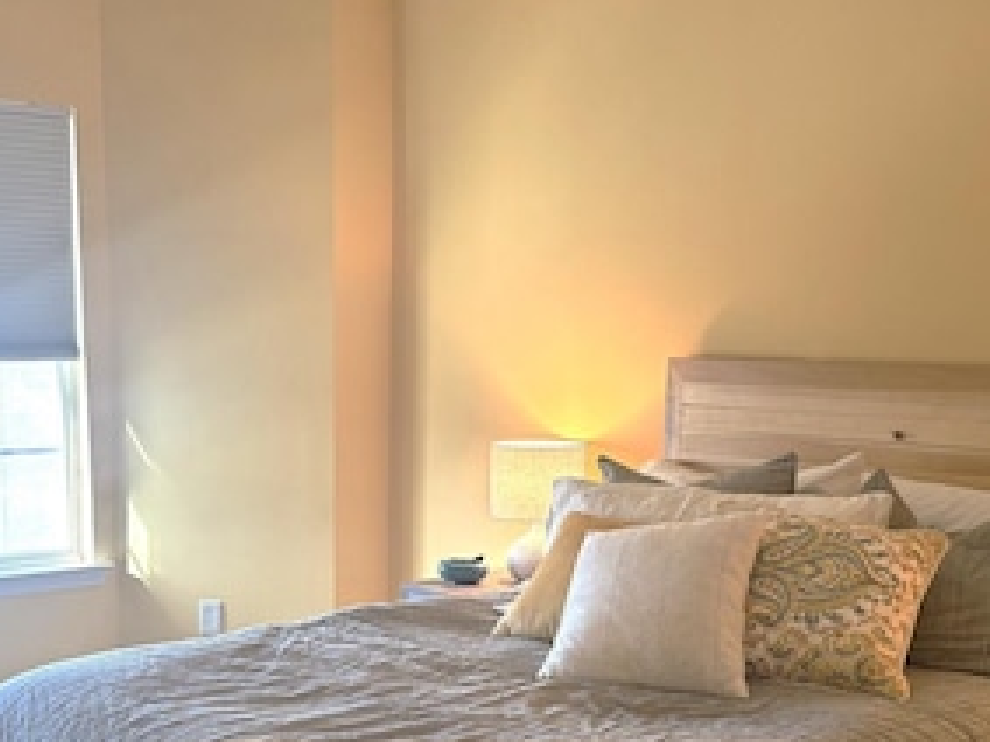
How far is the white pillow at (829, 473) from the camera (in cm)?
364.6
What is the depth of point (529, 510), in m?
4.402
